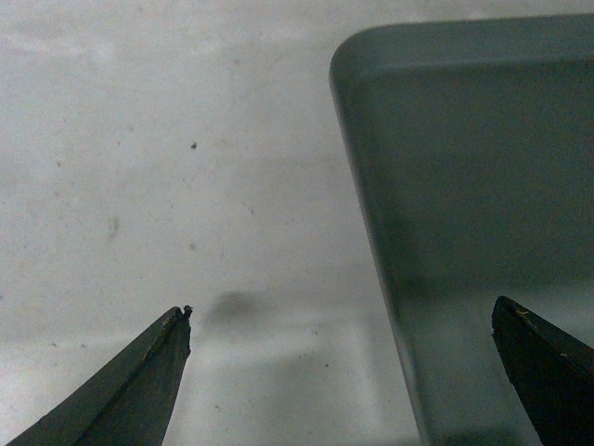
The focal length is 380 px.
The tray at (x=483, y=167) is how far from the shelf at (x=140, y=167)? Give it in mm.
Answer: Close to 132 millimeters.
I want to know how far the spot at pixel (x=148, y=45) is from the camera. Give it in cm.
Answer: 17.8 centimeters, roughly.
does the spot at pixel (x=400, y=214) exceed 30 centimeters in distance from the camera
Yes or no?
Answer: No
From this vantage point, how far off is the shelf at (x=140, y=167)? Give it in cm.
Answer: It's 14.2 centimeters away.
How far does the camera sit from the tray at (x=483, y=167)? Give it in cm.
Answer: It's about 14.5 centimeters away.
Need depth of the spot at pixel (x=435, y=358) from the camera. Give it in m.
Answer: 0.106 meters or so.
